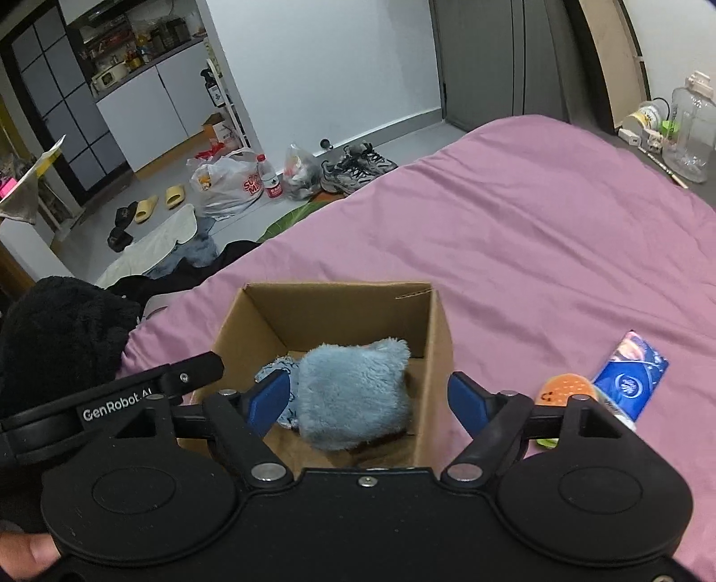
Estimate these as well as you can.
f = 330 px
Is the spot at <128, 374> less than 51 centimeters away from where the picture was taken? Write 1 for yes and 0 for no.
1

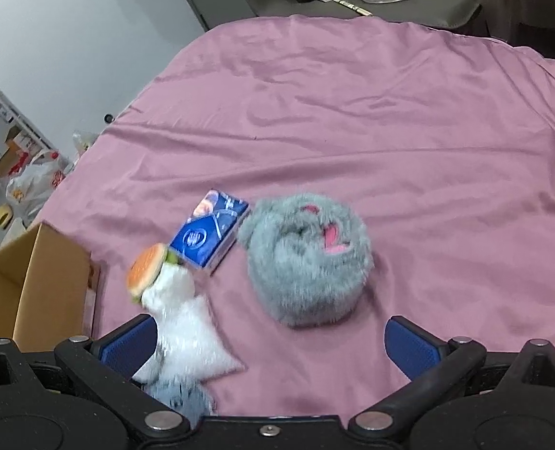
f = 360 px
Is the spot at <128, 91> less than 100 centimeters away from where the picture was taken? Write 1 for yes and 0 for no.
0

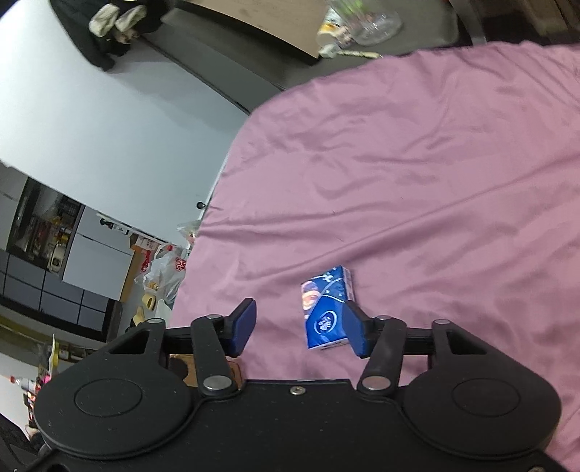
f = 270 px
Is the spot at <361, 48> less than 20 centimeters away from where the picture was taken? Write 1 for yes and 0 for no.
0

